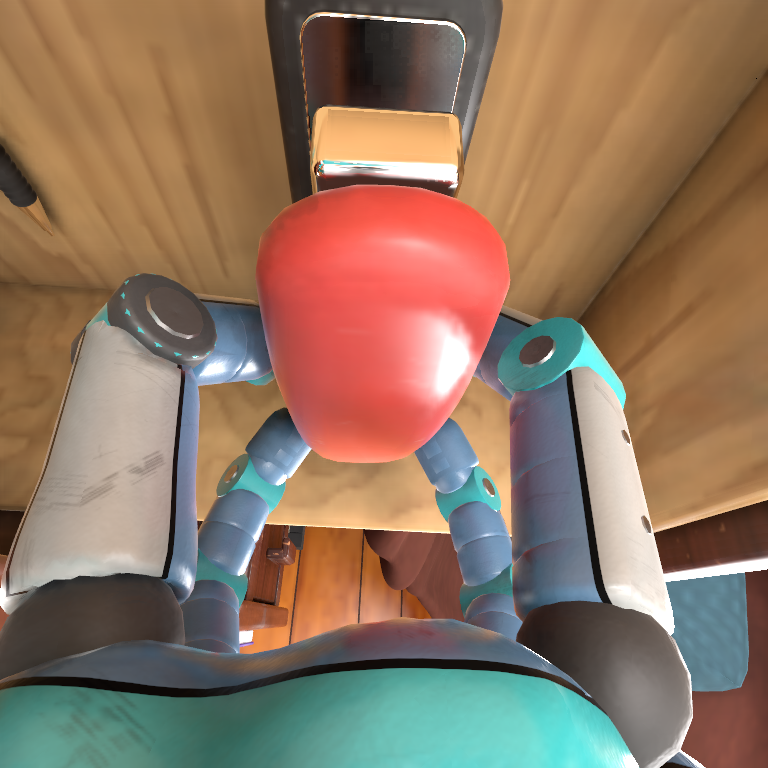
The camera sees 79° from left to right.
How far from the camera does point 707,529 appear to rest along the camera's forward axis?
147 mm

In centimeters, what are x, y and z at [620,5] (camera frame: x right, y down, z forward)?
(5.8, -9.4, 11.5)

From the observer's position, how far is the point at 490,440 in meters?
0.203

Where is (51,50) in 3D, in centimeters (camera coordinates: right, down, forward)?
(-9.3, -9.3, 13.0)

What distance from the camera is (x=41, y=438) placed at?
19.1 cm

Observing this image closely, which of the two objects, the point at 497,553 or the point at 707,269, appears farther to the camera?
the point at 707,269

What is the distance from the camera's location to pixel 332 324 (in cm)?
5.8

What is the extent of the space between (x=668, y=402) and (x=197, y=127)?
180 mm

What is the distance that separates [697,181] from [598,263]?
0.159ft

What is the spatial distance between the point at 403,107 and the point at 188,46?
0.084 metres

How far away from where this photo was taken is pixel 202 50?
0.421 feet

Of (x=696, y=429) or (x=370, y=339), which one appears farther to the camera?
(x=696, y=429)

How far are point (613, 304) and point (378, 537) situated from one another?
1.584 feet

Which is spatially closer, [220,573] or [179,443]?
[179,443]

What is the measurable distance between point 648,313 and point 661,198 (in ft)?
0.133

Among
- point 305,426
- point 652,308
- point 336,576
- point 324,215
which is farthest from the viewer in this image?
point 336,576

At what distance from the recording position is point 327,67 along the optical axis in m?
0.077

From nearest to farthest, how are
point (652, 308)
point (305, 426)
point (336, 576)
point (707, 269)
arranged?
point (305, 426) → point (707, 269) → point (652, 308) → point (336, 576)

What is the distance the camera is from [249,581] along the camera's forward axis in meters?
0.534

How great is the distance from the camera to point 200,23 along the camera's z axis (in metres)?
0.122

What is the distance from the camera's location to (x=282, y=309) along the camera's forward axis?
5.7cm

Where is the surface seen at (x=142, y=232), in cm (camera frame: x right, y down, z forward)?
(-9.9, -6.2, 19.1)

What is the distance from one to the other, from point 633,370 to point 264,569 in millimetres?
575
